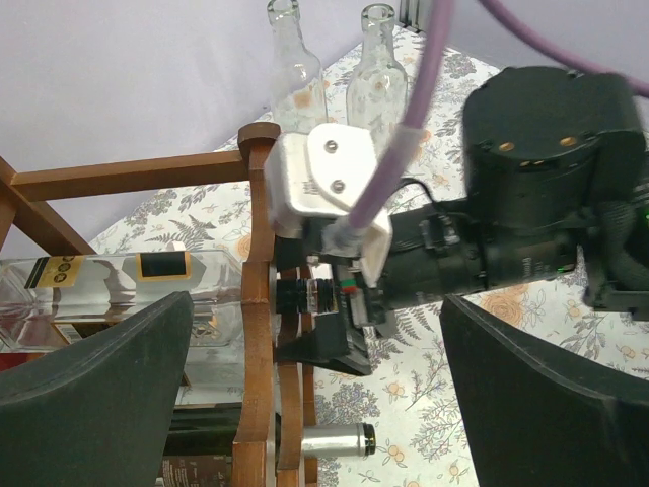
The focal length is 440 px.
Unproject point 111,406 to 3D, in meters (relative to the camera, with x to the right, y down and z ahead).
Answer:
(-0.045, 0.034, 0.090)

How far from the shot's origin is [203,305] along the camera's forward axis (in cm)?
33.2

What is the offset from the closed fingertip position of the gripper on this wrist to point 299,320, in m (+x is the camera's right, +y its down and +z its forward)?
(-0.019, 0.045, 0.221)

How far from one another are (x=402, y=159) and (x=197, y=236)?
48.4 centimetres

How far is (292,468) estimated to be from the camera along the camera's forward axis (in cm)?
28.7

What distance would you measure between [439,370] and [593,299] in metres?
0.261

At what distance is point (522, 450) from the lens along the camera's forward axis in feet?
0.296

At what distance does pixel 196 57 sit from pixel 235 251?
0.860 ft

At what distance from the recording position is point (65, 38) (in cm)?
45.1

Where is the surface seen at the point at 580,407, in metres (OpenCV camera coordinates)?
(0.042, 0.027, 0.071)

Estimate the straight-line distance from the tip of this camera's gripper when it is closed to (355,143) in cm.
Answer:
7.8

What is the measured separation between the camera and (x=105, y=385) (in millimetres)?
88

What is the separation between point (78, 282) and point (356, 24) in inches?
25.87

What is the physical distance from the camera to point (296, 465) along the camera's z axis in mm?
290

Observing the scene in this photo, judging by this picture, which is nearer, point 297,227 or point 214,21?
point 297,227

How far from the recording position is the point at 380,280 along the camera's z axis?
237 millimetres

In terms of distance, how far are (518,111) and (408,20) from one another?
77.4cm

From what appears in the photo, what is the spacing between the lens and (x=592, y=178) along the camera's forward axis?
7.23 inches

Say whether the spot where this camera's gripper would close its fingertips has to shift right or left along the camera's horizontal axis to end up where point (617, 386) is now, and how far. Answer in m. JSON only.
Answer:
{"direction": "right", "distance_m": 0.052}

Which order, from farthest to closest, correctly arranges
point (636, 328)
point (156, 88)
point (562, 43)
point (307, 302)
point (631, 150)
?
point (562, 43), point (156, 88), point (636, 328), point (307, 302), point (631, 150)

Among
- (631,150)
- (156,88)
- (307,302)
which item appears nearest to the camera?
(631,150)

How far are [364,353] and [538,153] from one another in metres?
0.137

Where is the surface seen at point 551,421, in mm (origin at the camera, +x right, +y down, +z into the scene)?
(42, 33, 79)

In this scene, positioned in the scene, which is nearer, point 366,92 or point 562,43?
point 366,92

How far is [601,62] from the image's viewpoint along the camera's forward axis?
0.668 metres

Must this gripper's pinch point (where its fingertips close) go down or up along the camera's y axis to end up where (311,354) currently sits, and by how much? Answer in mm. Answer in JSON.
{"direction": "down", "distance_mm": 44}

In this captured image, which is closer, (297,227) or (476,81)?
(297,227)
